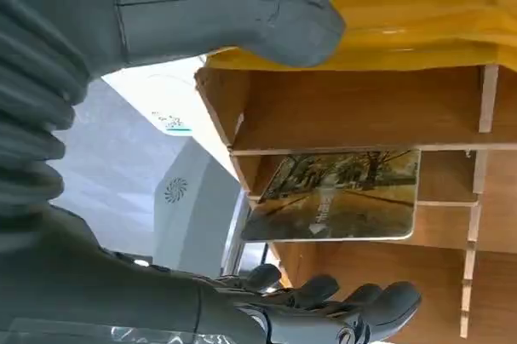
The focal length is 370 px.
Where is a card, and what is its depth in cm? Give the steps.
Position in the image: (339, 196)
Endpoints: (262, 196), (416, 194)
Span in the image = sqrt((416 - 262)^2 + (196 - 194)^2) = 154 px
Real span ≈ 4.7 cm
Distance = focal length * real span / span in the image = 370 * 4.7 / 154 = 11.3 cm
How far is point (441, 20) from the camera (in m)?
0.089
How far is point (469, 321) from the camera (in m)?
0.190
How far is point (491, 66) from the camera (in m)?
0.093
